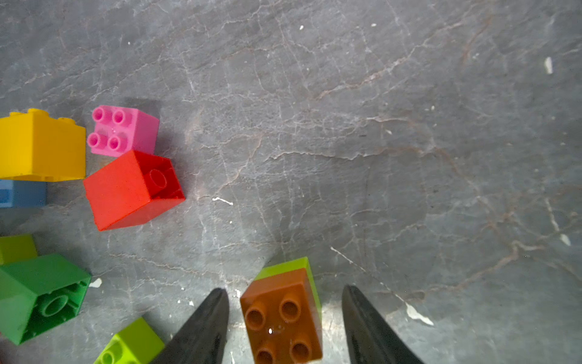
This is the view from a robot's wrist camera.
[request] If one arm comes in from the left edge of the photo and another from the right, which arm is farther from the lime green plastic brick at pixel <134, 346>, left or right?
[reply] right
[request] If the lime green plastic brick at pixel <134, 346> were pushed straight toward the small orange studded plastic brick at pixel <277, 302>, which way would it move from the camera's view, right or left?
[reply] right
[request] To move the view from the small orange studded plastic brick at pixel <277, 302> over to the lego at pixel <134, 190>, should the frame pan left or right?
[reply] left
